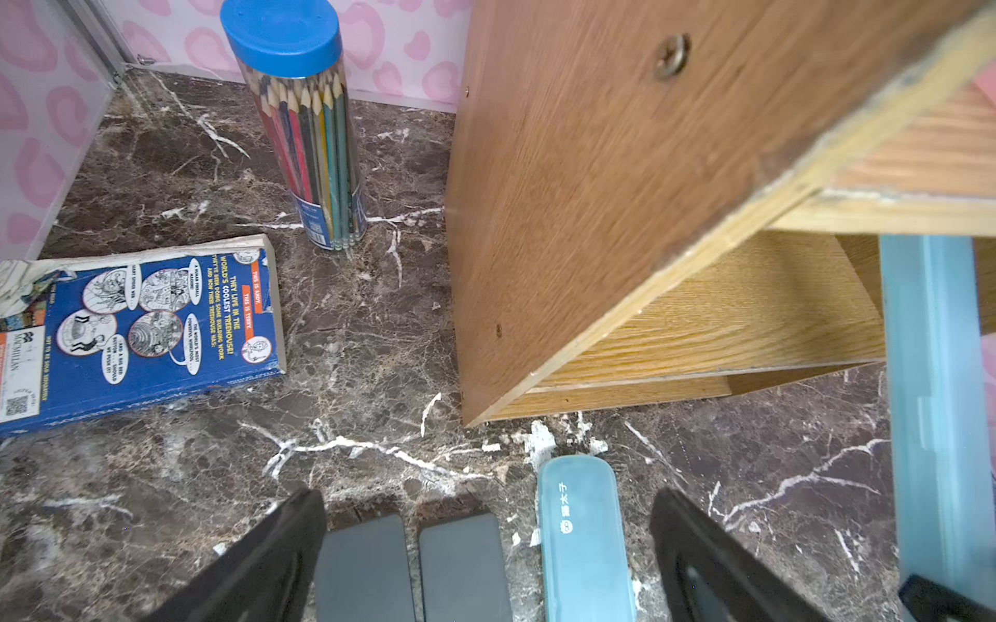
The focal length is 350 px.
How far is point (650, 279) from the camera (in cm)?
8.3
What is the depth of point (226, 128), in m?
0.413
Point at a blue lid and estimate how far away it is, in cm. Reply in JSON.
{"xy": [285, 40], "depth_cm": 21.2}
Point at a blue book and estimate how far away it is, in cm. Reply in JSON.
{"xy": [136, 329], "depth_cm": 29.3}
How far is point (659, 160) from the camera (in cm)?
7.7
